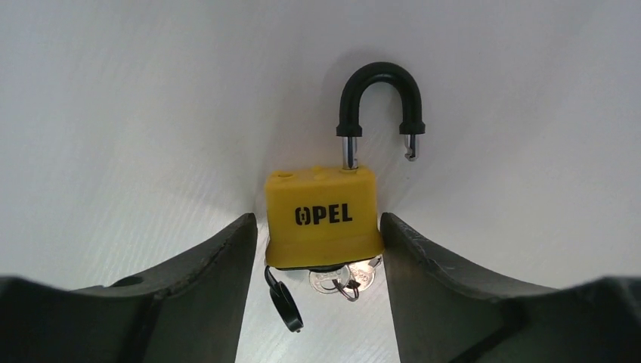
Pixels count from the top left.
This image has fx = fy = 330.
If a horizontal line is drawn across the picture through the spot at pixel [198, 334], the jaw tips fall above it.
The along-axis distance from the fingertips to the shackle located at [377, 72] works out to 3.1 centimeters.
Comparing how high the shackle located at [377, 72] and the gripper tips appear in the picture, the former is higher.
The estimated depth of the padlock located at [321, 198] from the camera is 12.5 centimeters.
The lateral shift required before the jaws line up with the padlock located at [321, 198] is 0.2 centimeters right.
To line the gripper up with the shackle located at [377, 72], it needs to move 2.4 centimeters right.
